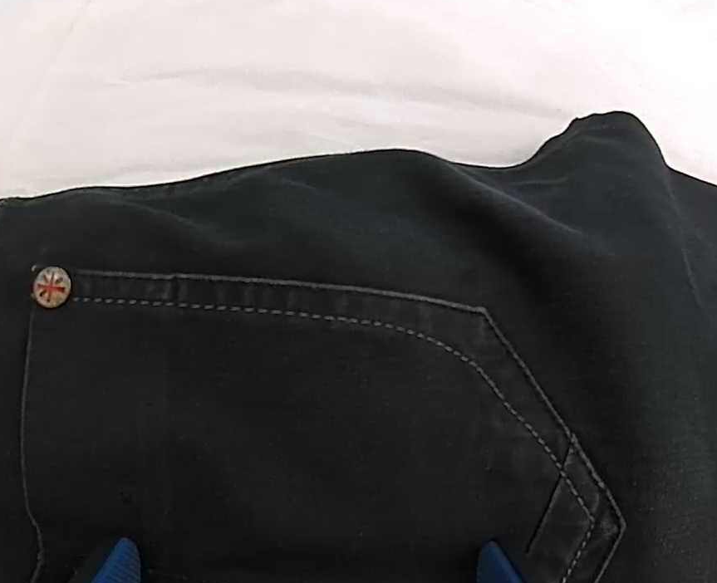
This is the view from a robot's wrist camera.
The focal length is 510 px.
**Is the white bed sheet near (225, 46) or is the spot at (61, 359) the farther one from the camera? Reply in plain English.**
Ranking the white bed sheet near (225, 46) and the spot at (61, 359) by depth, the farther comes out as the white bed sheet near (225, 46).

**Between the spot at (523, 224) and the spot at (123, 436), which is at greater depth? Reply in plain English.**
Looking at the spot at (523, 224) and the spot at (123, 436), the one further back is the spot at (523, 224).

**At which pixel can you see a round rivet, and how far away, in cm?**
(52, 288), 12.6 cm

